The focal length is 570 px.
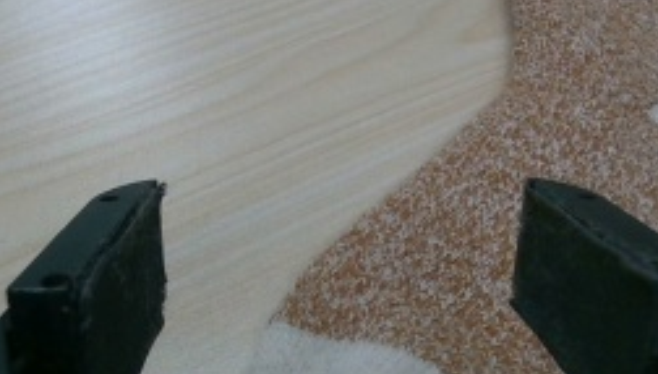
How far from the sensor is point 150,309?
0.09 metres

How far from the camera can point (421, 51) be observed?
231 millimetres

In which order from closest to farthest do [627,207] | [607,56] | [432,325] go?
1. [432,325]
2. [627,207]
3. [607,56]

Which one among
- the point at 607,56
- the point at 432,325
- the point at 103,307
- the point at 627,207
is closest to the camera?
the point at 103,307

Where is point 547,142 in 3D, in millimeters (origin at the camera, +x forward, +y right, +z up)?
(191, 72, 15)

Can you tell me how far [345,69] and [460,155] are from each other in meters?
0.06

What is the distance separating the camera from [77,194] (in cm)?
18.2

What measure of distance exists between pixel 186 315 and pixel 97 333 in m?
0.09

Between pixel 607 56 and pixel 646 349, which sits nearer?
pixel 646 349

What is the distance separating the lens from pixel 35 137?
0.20 m

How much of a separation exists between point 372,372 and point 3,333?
9.0 cm

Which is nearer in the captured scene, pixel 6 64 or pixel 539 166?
pixel 539 166

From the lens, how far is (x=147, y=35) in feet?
0.75

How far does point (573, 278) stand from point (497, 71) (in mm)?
155

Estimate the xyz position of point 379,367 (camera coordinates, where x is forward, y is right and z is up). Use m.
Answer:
(0.137, 0.012, -0.043)

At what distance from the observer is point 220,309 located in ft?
0.52

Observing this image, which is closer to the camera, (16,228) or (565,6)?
(16,228)

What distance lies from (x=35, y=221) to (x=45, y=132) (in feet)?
0.13

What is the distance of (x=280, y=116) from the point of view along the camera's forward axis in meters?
0.21

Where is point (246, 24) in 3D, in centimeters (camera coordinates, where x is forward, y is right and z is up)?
(23.6, -3.5, 6.8)

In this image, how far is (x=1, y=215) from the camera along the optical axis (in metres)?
0.18

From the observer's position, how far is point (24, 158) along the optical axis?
0.623ft

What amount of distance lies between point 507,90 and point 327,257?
0.10 meters
